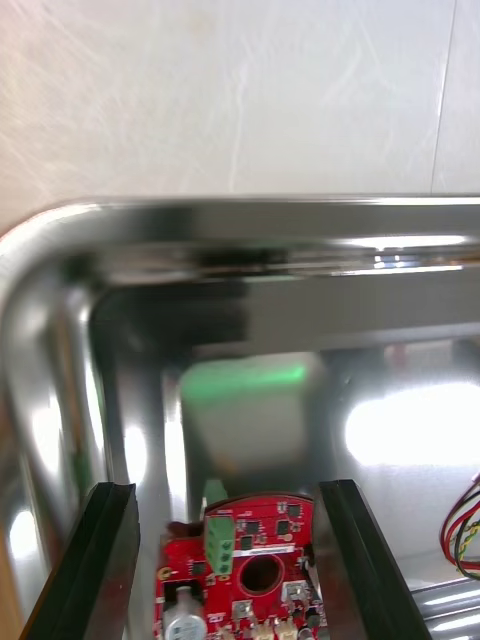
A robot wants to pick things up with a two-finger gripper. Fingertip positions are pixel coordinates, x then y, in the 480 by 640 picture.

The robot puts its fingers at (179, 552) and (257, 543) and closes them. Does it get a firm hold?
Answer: Yes

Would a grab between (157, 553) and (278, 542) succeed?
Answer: Yes

